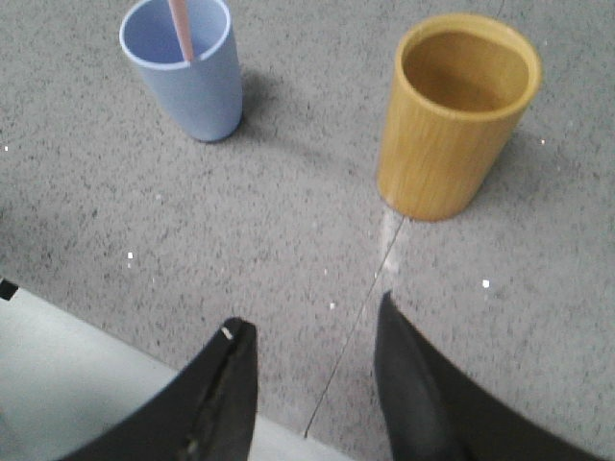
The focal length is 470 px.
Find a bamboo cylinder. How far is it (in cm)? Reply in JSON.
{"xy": [456, 114], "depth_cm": 25.6}
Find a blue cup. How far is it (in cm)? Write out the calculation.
Location: (184, 72)
Edges: (142, 77), (237, 61)
Apparent size = √((237 − 142)² + (77 − 61)²) = 96 px
Actual size ≈ 6.9 cm
Depth = focal length × actual size / apparent size = 470 × 6.9 / 96 = 33.8 cm
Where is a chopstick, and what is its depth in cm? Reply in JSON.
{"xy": [180, 27], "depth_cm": 25.9}
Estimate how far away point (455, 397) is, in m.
0.076
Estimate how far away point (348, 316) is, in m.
0.342
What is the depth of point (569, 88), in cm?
42.2
